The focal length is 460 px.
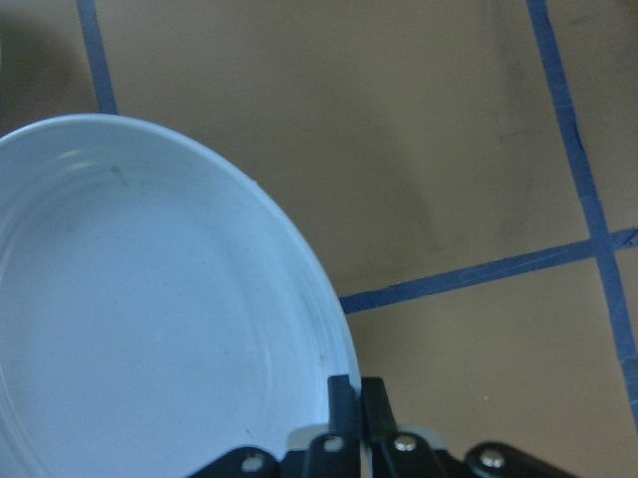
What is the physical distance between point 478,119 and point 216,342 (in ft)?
0.577

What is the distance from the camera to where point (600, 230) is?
24.1cm

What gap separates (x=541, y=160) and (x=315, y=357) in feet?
0.540

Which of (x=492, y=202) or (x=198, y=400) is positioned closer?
(x=198, y=400)

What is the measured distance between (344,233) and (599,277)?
13.6 cm

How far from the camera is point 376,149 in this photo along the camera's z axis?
0.251 m

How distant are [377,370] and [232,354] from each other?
0.098 m

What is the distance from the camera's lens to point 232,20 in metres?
0.257

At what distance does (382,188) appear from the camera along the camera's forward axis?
9.87 inches

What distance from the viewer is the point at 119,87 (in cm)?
26.0

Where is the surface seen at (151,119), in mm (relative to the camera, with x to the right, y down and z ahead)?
(-98, -66, 258)

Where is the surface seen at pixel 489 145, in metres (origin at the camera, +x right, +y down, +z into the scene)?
(0.089, -0.048, 0.247)

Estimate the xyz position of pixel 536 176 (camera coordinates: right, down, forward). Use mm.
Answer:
(113, -31, 245)

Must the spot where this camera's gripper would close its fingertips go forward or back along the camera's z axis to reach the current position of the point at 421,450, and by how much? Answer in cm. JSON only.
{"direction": "back", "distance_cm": 4.8}

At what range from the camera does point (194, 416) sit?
18.3cm

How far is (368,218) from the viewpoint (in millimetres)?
251

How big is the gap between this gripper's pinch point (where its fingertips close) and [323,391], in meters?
0.015

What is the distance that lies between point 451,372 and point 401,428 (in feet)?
0.417

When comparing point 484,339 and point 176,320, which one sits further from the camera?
point 484,339

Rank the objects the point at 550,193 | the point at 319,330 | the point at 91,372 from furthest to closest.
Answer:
the point at 550,193
the point at 91,372
the point at 319,330

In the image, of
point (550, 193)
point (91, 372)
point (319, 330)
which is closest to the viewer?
point (319, 330)

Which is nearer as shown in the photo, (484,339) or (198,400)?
(198,400)

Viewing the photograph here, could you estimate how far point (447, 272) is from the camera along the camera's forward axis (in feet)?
0.813

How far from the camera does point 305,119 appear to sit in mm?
254

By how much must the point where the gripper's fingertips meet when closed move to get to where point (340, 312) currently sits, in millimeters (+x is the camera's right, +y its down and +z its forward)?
(-5, -33, 2)

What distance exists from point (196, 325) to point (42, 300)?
2.64 inches

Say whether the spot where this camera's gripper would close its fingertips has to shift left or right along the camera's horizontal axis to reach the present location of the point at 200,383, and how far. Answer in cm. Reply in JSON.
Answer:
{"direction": "left", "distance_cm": 6.0}
